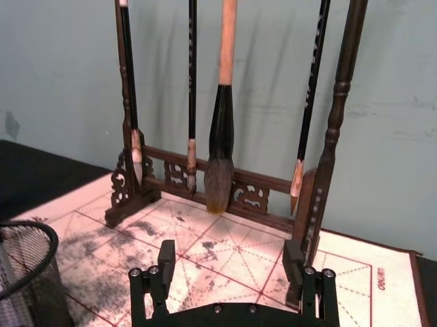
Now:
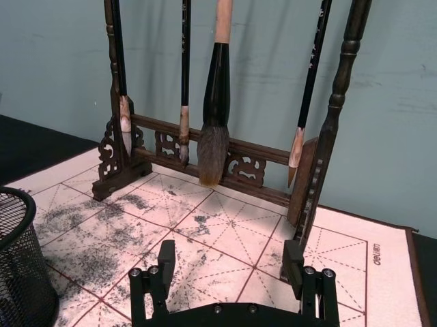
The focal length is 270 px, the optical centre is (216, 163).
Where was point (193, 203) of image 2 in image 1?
[201, 229]
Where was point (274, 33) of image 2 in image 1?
[273, 68]
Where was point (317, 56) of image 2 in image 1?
[311, 97]
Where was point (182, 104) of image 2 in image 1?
[189, 137]
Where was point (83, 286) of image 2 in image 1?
[98, 313]
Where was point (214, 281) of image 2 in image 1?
hidden
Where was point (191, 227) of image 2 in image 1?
[199, 253]
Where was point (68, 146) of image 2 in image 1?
[82, 173]
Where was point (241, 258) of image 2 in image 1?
[248, 284]
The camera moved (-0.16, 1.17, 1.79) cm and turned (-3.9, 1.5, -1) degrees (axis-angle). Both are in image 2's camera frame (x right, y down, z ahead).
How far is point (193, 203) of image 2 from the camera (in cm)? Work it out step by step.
In image 1: (201, 229)
Lens distortion: small
With the camera's turn undone = (201, 229) rotated by (3.9, -1.5, 1) degrees = (193, 210)
Parallax in y = 210 − 203 = 7 px, too small to triangulate
Depth ≈ 34.6 cm
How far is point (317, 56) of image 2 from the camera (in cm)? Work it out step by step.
In image 1: (311, 97)
Lens distortion: small
With the camera's turn undone = (311, 97) rotated by (3.9, -1.5, 1) degrees = (306, 79)
Parallax in y = 79 − 56 = 23 px
Pixels from centre = 79 − 163 = -84 px
Depth = (focal length × move down − pixels from centre × move ahead) / parallax = (270 × 1.17 − (-84) × 1.79) / 23 = (315.9 − (-150.36)) / 23 = 466.26 / 23 = 20.3 cm
